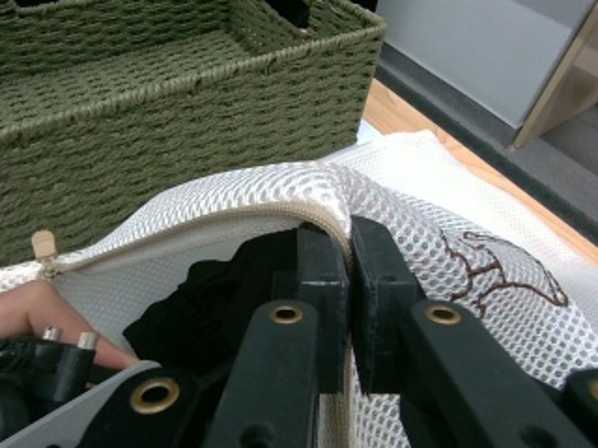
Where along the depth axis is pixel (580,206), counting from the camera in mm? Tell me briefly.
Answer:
From where the picture was taken, pixel (580,206) is about 1234 mm away.
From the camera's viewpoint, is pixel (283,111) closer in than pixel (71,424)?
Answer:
No.
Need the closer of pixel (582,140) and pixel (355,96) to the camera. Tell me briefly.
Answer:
Measured from the camera, the closer of pixel (582,140) and pixel (355,96) is pixel (355,96).
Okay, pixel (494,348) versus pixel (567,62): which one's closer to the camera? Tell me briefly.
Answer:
Of the two, pixel (494,348) and pixel (567,62), the one nearest the camera is pixel (494,348).
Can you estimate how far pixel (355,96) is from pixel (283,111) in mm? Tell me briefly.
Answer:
The straight-line distance between pixel (283,111) and pixel (355,96) is 77 mm.
